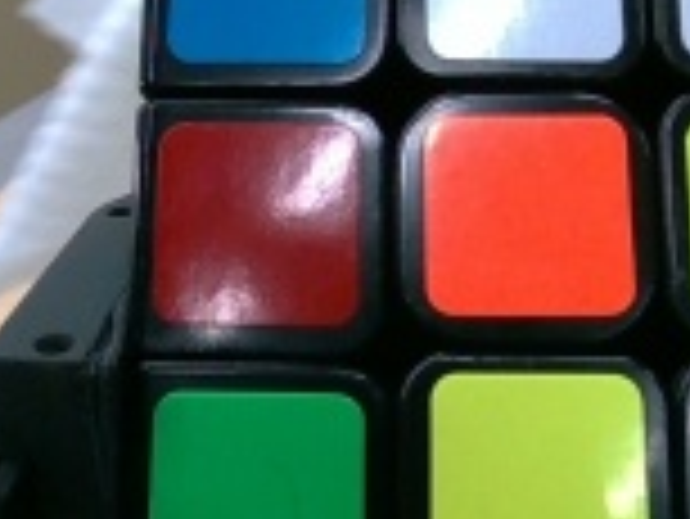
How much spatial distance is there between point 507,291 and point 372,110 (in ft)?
0.062

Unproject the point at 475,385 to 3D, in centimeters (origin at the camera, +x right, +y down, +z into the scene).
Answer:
(1.0, 0.9, 7.3)

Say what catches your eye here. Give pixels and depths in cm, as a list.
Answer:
- puzzle cube [529, 245]: 7.4 cm

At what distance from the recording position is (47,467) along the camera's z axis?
74 mm

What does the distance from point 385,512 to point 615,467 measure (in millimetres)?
17

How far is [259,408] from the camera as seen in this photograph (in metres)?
0.074

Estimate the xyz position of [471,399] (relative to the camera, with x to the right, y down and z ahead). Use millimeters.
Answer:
(9, 10, 73)

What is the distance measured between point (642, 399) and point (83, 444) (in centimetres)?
4.1

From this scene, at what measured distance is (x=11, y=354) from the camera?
7.4 cm

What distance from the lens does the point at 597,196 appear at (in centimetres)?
7.5

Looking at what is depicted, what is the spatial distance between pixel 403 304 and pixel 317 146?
0.014m

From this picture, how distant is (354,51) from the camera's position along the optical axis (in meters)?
0.078

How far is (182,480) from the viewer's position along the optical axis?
0.074 m

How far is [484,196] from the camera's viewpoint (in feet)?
0.247

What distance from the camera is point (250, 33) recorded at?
79 millimetres
